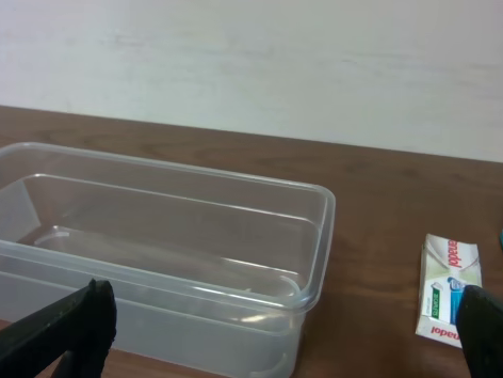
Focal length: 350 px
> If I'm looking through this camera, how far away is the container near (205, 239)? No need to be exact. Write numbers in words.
three hundred forty-eight millimetres
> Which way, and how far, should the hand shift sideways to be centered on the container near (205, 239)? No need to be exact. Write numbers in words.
left by eighty-two millimetres
